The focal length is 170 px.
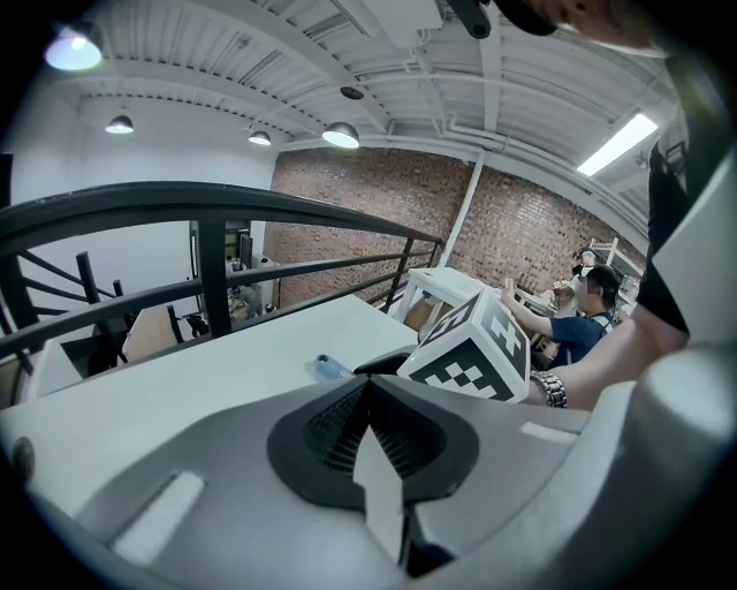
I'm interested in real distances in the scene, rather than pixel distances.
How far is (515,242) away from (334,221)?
2851 millimetres

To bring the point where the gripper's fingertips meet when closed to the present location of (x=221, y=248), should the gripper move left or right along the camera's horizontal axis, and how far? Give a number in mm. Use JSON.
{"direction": "left", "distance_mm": 375}

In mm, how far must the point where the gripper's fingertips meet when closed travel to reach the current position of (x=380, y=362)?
105

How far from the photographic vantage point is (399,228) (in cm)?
121.0

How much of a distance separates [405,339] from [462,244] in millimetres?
2806

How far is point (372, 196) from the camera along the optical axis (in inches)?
128.83

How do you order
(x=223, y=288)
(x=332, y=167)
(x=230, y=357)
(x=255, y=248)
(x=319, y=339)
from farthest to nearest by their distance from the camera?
(x=255, y=248)
(x=332, y=167)
(x=223, y=288)
(x=319, y=339)
(x=230, y=357)

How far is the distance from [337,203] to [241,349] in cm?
418.4

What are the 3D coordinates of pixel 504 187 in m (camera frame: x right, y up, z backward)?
(2.086, 1.659, -2.031)

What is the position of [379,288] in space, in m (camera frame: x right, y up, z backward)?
(0.180, 0.109, -3.213)

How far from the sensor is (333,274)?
4.145 metres

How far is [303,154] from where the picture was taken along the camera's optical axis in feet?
12.954

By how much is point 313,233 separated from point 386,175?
2294mm

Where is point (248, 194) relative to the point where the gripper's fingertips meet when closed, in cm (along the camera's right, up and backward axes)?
(-29.9, 29.4, -22.3)

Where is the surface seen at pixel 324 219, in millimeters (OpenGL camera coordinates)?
(-170, 280, -608)

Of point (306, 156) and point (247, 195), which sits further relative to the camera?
point (306, 156)

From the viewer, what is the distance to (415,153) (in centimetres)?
263.8

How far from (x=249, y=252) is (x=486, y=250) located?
669.5 cm

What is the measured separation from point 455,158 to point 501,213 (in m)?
1.216

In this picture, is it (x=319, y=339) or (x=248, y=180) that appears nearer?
(x=319, y=339)

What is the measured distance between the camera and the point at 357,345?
1.039 feet

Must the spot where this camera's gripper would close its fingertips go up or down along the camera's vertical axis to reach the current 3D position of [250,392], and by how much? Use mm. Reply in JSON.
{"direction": "down", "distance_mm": 68}

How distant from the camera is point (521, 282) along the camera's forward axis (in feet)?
7.290

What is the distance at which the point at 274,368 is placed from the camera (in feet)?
0.716

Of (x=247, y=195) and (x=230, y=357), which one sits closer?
(x=230, y=357)

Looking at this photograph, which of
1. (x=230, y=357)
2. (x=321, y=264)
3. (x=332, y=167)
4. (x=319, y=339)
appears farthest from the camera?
(x=332, y=167)

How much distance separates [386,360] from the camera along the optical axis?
20.8 cm
